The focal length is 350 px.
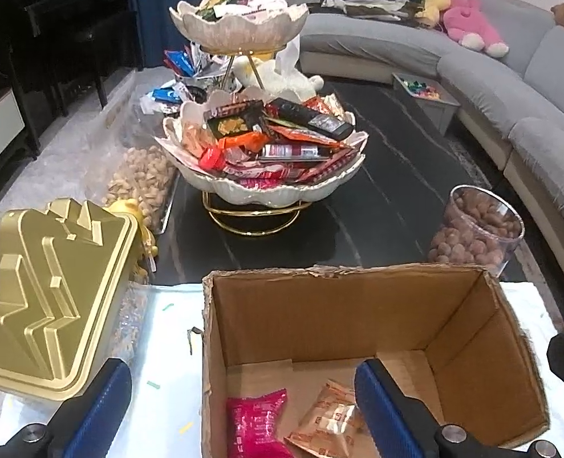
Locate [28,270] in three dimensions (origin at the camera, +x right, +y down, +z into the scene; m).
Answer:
(-0.191, 0.026, 0.215)

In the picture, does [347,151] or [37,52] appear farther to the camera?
[37,52]

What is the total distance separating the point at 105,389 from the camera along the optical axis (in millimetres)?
84

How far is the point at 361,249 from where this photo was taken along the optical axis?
1.562ft

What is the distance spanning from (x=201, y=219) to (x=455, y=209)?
0.34m

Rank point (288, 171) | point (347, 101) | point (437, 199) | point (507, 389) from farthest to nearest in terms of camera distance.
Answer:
point (347, 101) > point (437, 199) > point (288, 171) > point (507, 389)

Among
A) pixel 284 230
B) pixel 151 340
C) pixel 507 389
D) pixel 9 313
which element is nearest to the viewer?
pixel 9 313

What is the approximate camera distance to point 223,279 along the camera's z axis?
23.7 cm

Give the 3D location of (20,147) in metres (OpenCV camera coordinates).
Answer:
(-1.162, -0.416, 1.242)

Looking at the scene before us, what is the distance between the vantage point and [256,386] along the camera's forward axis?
0.32 m

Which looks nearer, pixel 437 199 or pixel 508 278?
pixel 508 278

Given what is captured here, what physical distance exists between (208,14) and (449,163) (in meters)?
0.54

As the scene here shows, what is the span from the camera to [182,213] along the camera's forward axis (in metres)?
0.51

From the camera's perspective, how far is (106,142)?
0.41 meters

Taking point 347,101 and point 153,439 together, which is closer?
point 153,439

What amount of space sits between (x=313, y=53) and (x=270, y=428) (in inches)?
69.26

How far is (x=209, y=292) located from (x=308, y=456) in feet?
0.60

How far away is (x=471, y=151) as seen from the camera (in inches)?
60.35

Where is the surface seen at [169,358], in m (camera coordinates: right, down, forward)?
(-0.117, 0.136, 0.337)

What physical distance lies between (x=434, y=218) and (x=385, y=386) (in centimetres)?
50.3

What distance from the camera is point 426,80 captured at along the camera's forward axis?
65.04 inches

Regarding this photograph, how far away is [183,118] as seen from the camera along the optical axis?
50.2cm
